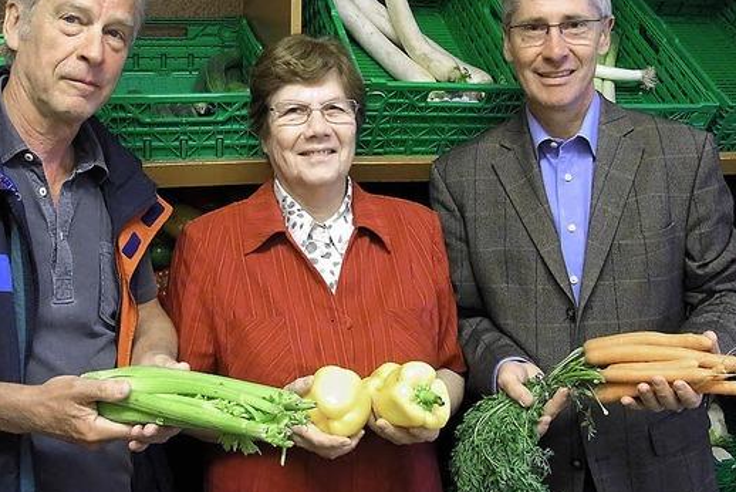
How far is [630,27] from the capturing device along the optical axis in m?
2.44

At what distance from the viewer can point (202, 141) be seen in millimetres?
1922

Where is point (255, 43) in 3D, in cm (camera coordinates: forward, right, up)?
(217, -26, 46)

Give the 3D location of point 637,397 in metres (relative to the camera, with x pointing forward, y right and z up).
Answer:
(1.66, 0.46, -0.26)

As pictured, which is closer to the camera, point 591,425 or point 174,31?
point 591,425

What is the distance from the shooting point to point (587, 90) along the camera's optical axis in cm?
186

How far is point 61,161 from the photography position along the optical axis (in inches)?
63.5

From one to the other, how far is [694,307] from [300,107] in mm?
860

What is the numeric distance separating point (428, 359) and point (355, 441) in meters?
0.26

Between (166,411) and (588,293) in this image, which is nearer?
(166,411)

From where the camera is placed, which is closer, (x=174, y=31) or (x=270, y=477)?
(x=270, y=477)

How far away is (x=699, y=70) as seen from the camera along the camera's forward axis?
224 cm

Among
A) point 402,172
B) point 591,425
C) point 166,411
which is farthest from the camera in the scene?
point 402,172

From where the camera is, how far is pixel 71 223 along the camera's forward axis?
1574mm

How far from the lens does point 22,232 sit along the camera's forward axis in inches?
57.7

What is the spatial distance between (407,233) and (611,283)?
0.39 m

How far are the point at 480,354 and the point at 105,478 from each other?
712 millimetres

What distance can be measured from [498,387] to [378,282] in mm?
289

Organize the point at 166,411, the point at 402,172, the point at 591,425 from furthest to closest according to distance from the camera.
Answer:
1. the point at 402,172
2. the point at 591,425
3. the point at 166,411

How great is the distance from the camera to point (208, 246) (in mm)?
1751

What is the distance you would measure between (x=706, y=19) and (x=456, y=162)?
127 cm

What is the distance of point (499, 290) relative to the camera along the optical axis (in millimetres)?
1848

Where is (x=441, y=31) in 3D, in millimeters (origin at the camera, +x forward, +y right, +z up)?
(2504, 190, 556)
